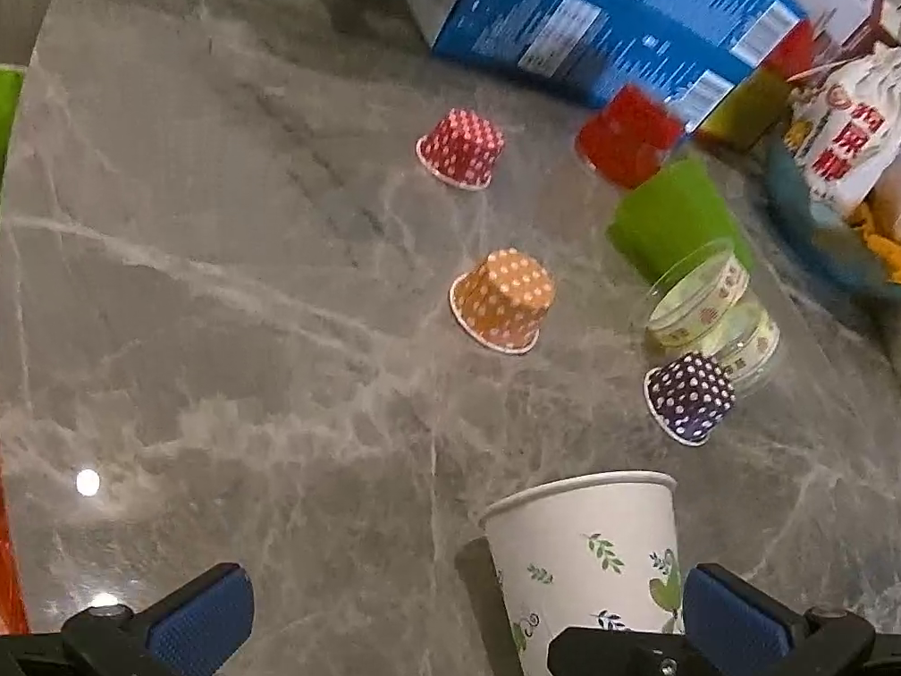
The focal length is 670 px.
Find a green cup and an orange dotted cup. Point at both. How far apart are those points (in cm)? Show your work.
Green cup: at (677, 212), depth ≈ 38.8 cm
Orange dotted cup: at (503, 297), depth ≈ 29.5 cm
Gap in the image plane ≈ 13.6 cm
Depth gap = 38.8 - 29.5 = 9.3 cm
Total distance = √(gap in the image plane² + depth gap²) = √(13.6² + 9.3²) = 16.5 cm
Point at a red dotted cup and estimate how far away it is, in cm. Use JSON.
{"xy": [464, 147], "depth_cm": 35.7}
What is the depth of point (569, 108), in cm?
52.7
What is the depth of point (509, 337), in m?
0.31
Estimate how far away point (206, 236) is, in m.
0.26
